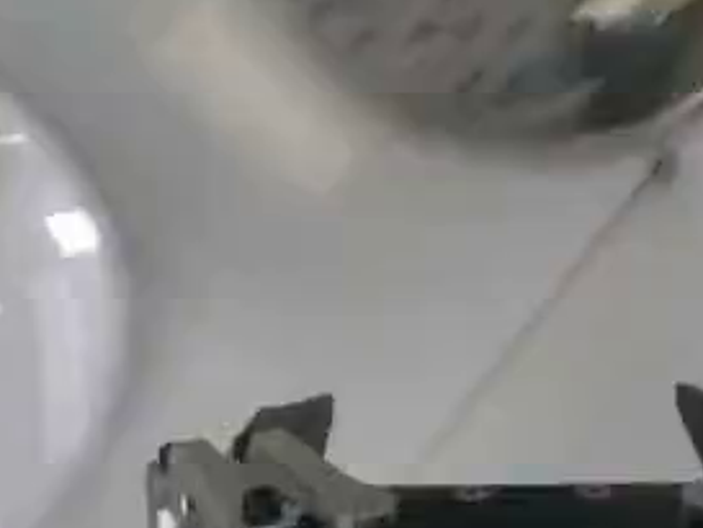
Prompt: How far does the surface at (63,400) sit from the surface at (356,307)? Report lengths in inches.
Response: 6.9 inches.

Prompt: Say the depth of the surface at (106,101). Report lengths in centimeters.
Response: 45.8 centimeters.

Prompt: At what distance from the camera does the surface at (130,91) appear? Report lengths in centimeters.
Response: 46.0 centimeters.

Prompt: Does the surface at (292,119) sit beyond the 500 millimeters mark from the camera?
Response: No.

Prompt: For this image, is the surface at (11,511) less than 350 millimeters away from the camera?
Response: No.

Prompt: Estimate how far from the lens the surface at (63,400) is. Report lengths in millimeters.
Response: 477 millimeters.

